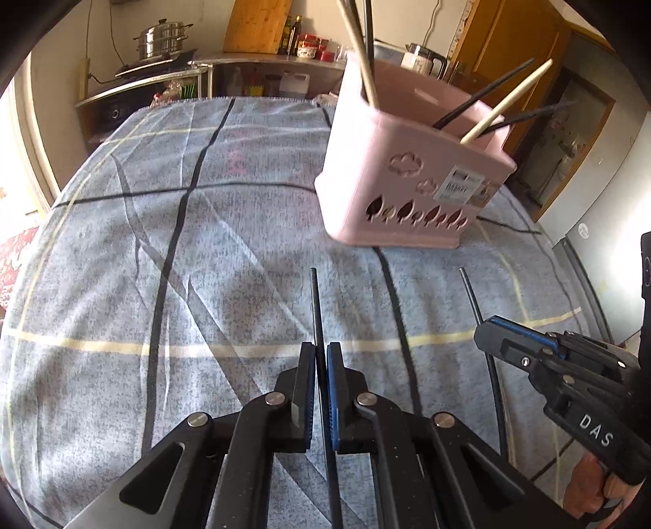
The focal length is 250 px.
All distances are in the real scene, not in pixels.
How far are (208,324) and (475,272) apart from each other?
0.781ft

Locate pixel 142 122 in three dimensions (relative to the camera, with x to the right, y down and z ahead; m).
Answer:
(-0.306, -0.276, 0.273)

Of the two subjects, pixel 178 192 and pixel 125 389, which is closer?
pixel 125 389

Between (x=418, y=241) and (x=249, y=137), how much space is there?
9.36 inches

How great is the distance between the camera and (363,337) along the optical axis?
15.7 centimetres

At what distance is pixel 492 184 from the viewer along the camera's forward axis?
0.539 feet

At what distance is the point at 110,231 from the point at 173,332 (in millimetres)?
122

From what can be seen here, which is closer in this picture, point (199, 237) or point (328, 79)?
point (199, 237)

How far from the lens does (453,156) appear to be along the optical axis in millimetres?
139

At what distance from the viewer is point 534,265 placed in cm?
25.9

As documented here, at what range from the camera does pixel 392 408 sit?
7.3 cm

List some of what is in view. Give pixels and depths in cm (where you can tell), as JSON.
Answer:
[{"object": "pink basket", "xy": [407, 183], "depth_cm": 16.0}, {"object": "steel pot", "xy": [162, 41]}, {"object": "black chopstick", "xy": [315, 301], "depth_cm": 15.1}, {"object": "blue checked cloth", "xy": [203, 265], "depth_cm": 16.0}]

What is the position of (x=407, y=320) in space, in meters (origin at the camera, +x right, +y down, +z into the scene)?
(0.060, 0.025, 0.171)

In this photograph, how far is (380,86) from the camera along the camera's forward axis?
0.526 ft

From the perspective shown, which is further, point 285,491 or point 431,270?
point 431,270

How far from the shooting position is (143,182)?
7.59 inches

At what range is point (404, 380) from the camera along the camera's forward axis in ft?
0.48

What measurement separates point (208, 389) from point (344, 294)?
10.7cm
